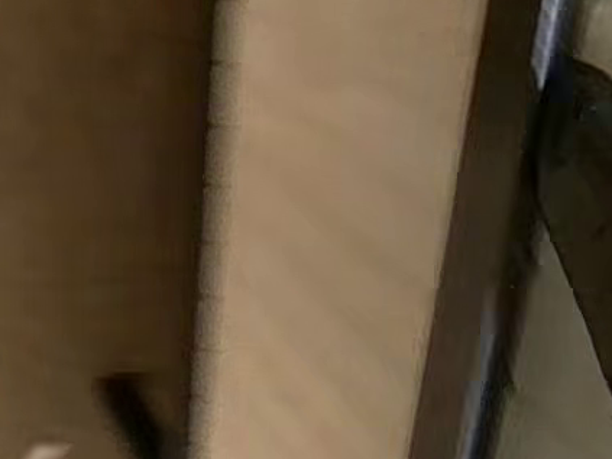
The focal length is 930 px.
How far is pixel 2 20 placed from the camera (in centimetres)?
35.5

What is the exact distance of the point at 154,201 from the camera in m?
0.428

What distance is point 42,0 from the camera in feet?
1.179

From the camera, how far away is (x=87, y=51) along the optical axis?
1.241ft

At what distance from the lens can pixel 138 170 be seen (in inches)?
16.38

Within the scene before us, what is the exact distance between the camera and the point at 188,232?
0.447m

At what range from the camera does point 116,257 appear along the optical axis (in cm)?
43.3
